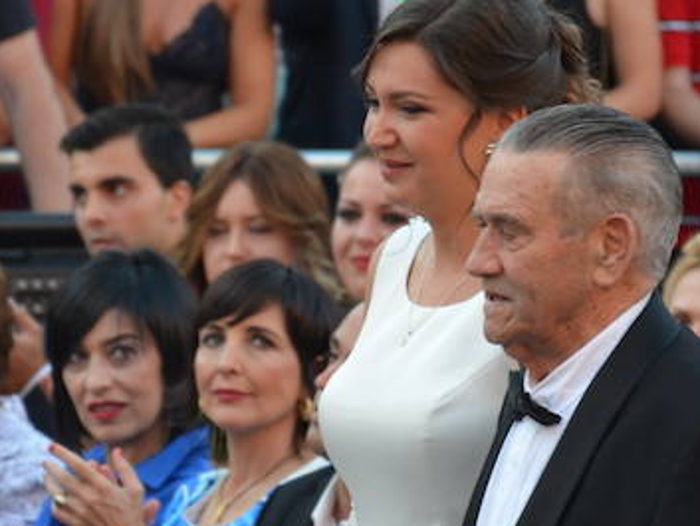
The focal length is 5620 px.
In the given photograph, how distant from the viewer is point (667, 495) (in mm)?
8130

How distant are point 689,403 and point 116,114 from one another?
782 cm

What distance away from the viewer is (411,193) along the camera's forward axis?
9380 mm

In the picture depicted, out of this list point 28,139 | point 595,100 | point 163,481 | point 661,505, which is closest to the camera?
point 661,505

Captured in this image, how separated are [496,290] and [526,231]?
0.42ft

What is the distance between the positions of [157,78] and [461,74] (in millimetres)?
8888

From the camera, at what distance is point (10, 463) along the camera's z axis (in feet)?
45.6

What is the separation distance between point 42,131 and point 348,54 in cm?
134

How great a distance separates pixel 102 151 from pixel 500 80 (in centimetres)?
660

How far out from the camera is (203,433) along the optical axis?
13.5 meters

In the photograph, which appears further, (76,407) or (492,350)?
(76,407)

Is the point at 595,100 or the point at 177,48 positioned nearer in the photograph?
the point at 595,100

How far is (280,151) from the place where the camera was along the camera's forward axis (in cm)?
1503

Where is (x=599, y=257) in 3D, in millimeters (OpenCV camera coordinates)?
(373, -9, 8403)

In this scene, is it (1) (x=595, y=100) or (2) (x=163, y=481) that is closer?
(1) (x=595, y=100)

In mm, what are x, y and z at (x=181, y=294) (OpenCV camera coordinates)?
(-414, 78, 13812)

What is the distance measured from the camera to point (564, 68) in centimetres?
956

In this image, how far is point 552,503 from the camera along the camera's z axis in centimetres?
833

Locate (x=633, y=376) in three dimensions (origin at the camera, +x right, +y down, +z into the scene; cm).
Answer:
(42, 17, 836)

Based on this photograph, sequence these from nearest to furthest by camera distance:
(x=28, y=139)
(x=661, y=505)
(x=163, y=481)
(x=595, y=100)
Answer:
(x=661, y=505) → (x=595, y=100) → (x=163, y=481) → (x=28, y=139)

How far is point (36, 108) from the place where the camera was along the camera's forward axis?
16.9 m

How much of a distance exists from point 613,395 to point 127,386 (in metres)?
5.26

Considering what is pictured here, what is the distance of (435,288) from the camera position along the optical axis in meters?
9.58
